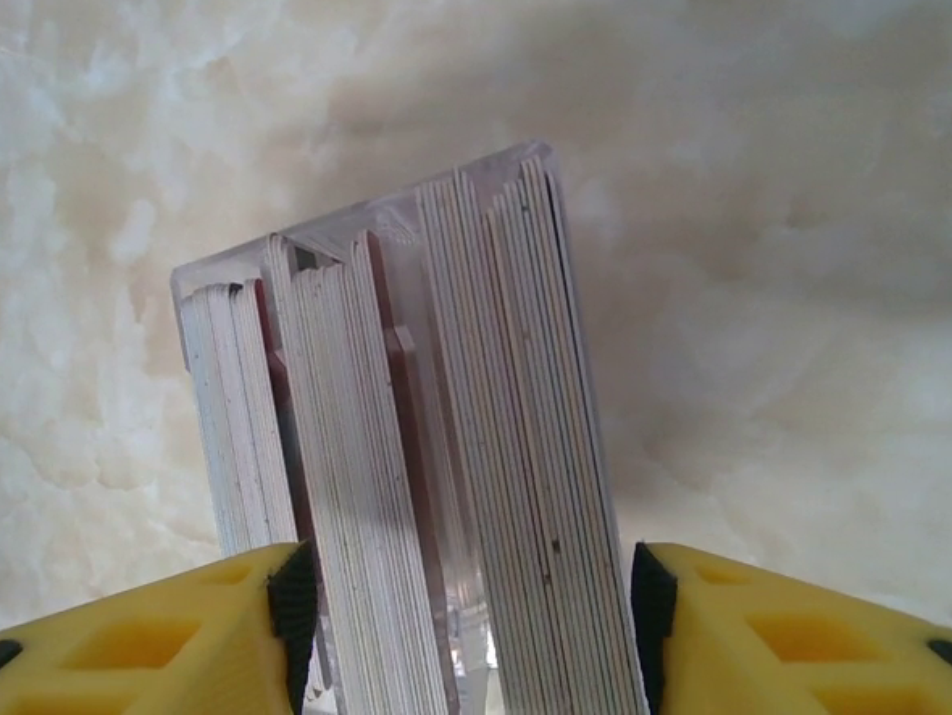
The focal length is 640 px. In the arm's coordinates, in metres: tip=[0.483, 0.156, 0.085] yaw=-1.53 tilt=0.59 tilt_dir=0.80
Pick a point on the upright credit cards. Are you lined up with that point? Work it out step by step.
Upright credit cards: pixel (501, 394)
Going straight down, the gripper lands at: (479, 569)
Error right in the picture ≈ 0.004 m
Error up in the picture ≈ 0.026 m
Picture right, in the arm's axes = (cos(yaw), sin(yaw)) = (cos(-1.53), sin(-1.53)) = (0.041, -0.999)
Picture up, in the arm's axes = (-sin(yaw), cos(yaw)) = (0.999, 0.041)
Move = error right × picture right + error up × picture up = 0.004 × (0.041, -0.999) + 0.026 × (0.999, 0.041) = (0.026, -0.003) m
Goal = tip + move = (0.483, 0.156) + (0.026, -0.003) = (0.509, 0.153) m
Distance to move = √(0.026² + (-0.003)²) = 0.026 m
Lined up (within 0.02 m)? 0.026 ≥ 0.02, so no
